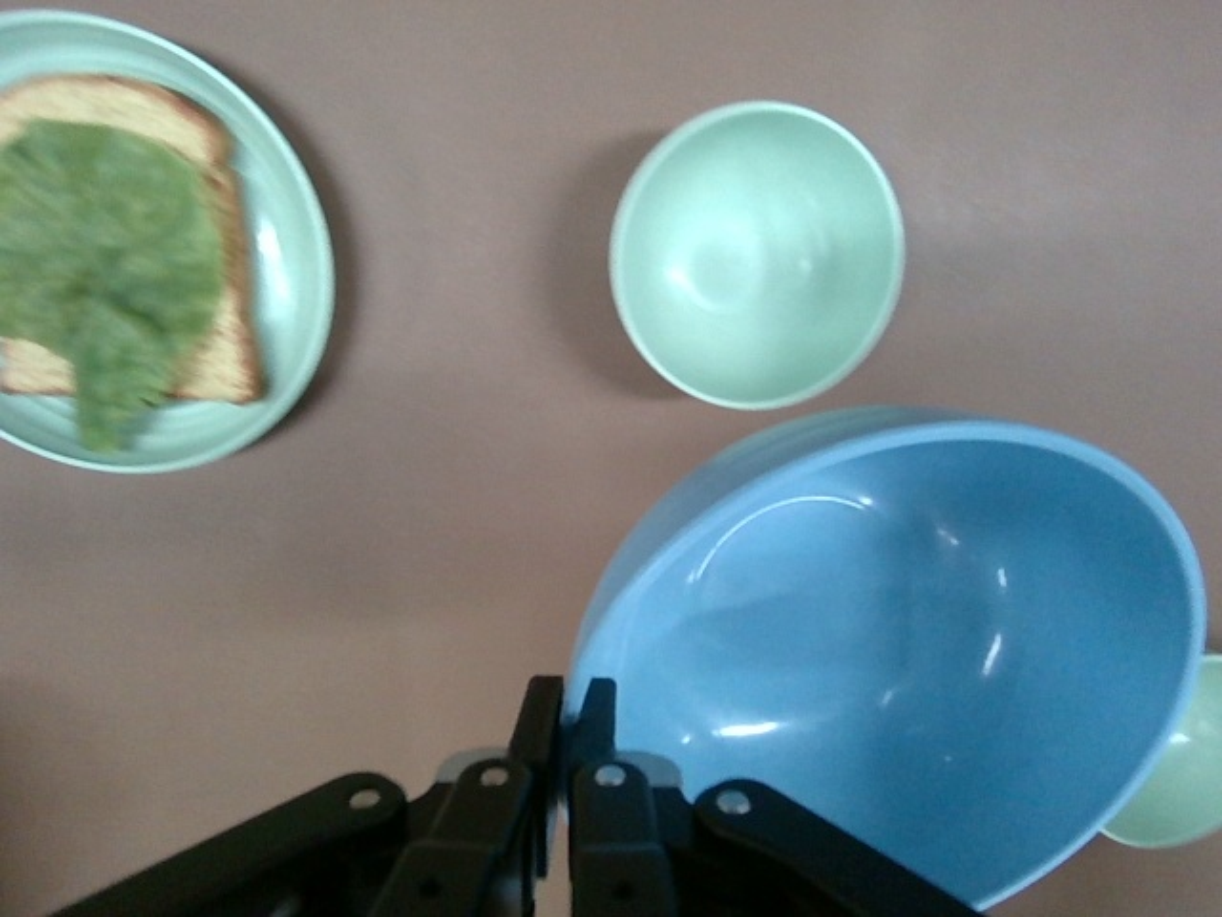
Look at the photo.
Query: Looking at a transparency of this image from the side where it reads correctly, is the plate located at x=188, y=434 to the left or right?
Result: left
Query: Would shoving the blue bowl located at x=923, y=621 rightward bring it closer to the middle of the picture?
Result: no
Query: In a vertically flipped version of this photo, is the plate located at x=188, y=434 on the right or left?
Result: left
